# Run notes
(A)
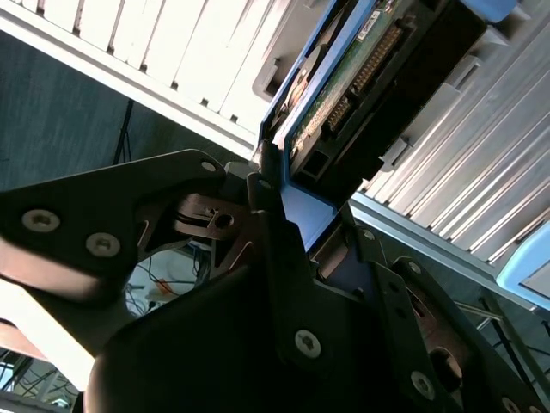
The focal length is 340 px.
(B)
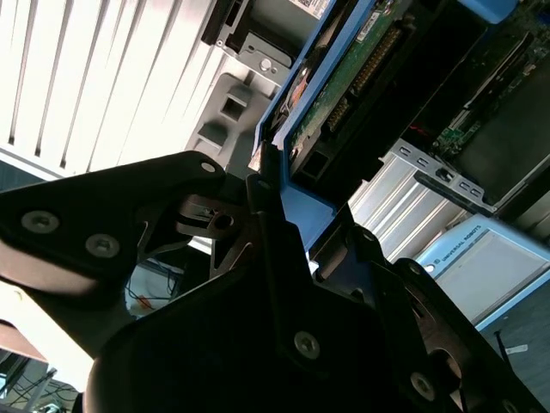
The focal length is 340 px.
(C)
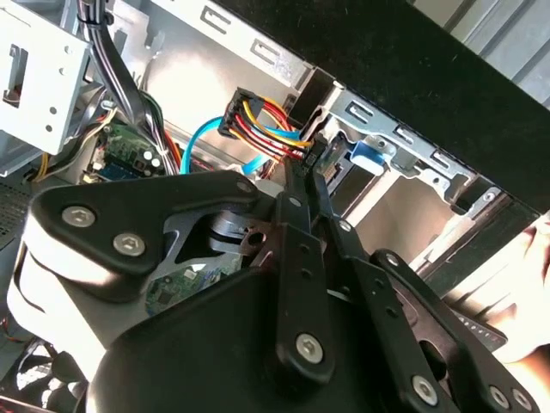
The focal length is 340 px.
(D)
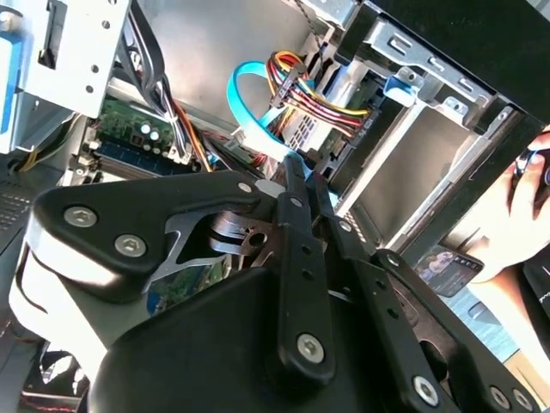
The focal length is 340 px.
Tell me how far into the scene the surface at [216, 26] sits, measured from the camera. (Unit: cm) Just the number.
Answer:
29.5
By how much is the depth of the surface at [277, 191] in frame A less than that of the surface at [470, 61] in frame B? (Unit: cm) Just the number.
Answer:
29.0
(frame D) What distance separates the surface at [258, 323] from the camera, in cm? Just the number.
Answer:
7.2
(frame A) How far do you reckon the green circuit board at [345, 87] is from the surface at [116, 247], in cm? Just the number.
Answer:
8.8
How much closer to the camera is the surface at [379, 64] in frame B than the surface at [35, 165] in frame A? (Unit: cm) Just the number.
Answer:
125.6
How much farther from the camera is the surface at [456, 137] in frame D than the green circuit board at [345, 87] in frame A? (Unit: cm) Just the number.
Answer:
11.3
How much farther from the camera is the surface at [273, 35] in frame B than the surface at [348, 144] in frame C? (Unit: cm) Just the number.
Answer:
11.3
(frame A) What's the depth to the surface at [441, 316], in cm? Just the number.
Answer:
10.5
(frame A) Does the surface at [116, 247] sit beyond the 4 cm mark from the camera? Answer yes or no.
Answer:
Yes
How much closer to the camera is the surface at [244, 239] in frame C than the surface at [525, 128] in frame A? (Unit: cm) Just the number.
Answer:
29.3
